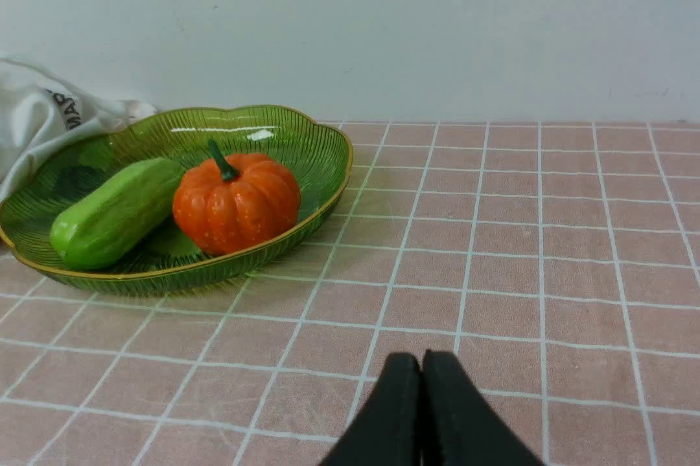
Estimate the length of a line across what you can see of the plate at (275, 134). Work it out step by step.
True size ≈ 23.6 cm
Opposite edges: (16, 257), (350, 143)
Size in the image = sqrt((350 - 16)^2 + (257 - 143)^2) = 353 px
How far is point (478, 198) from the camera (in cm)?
45.8
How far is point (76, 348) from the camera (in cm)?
34.7
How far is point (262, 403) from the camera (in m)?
0.302
